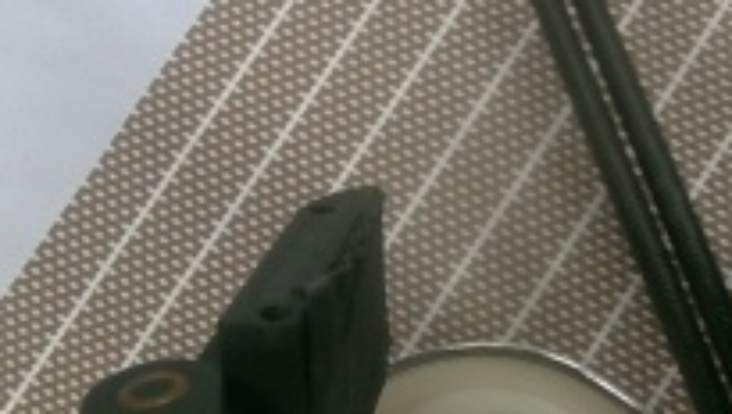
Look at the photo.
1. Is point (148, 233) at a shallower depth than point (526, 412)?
No.
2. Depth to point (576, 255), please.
12.6 centimeters.
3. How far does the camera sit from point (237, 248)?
13.9 centimeters.
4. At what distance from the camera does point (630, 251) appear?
12.4 centimeters.
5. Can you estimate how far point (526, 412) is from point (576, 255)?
2.7 centimeters.
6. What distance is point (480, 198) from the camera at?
13.0 centimeters.
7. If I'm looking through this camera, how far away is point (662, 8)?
12.6 centimeters.
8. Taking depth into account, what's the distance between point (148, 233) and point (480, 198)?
5.8 centimeters.
